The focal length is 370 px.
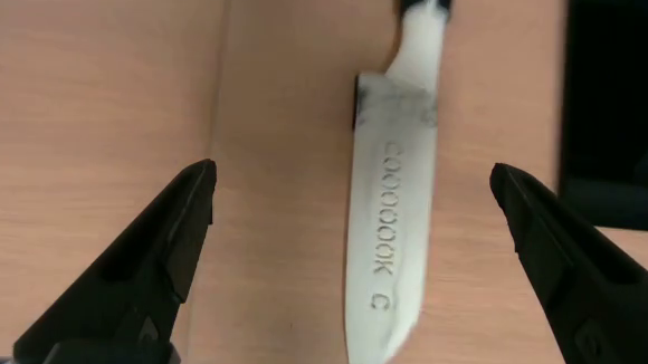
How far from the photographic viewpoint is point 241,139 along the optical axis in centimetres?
19.9

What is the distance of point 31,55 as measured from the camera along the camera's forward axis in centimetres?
19.2

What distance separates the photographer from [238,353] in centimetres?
19.3

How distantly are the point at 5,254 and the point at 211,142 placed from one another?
4.50 inches

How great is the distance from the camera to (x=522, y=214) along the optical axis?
0.106m

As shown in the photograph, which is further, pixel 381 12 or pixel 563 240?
pixel 381 12

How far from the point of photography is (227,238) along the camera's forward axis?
0.195m

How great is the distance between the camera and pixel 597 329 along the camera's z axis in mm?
75

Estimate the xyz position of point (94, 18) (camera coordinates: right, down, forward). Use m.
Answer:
(-0.123, -0.087, 0.196)

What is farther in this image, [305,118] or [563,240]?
[305,118]

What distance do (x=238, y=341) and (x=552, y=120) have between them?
0.726 feet

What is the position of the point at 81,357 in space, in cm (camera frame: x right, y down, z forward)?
(-3.8, 2.7, 5.7)

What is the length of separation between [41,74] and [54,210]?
0.071m

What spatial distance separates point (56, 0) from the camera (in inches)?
7.68

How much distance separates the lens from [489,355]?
21.2 cm

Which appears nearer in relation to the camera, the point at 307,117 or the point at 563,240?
the point at 563,240

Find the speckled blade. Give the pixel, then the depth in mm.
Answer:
(392, 243), 193 mm

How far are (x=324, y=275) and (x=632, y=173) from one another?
0.658 ft
